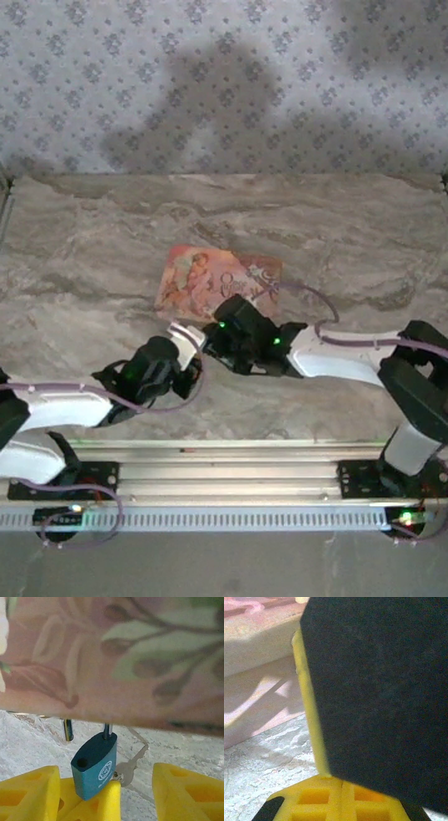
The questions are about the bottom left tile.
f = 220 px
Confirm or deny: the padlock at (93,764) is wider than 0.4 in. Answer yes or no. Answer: yes
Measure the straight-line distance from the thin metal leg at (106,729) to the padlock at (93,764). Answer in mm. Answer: about 17 mm
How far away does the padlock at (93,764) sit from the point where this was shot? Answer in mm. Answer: about 88 mm
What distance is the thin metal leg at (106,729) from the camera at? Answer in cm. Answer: about 9.7 cm
